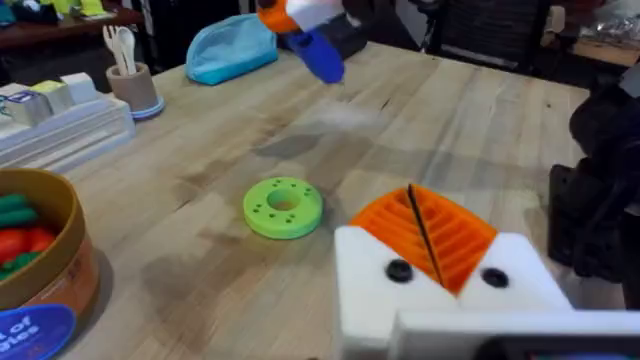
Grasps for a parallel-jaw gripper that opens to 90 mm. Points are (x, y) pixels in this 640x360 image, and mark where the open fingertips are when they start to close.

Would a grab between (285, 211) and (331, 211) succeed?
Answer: Yes

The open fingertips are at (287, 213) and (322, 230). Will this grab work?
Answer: Yes

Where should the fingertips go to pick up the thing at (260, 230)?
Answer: [[238, 227], [283, 208]]

